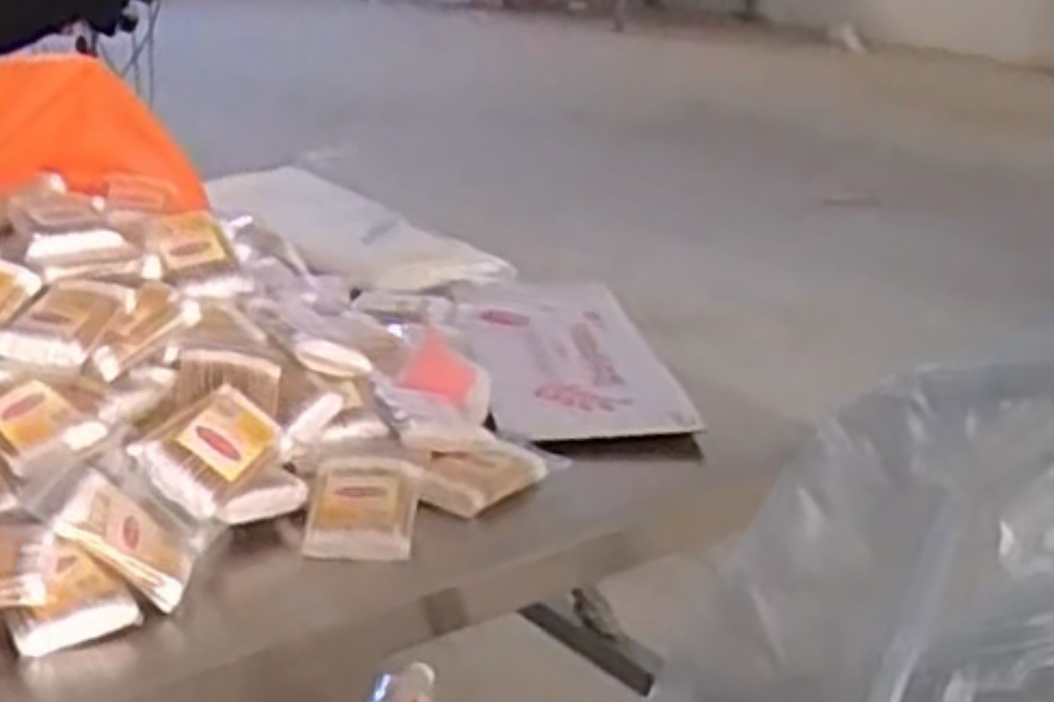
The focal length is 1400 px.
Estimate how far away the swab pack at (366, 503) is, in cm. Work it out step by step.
Edges: (304, 510), (417, 510)
Physical size ~ 6.1 cm
Size in pixels = 417 - 304 = 113 px
Depth = focal length * physical size / size in pixels = 1400 * 6.1 / 113 = 75.6 cm
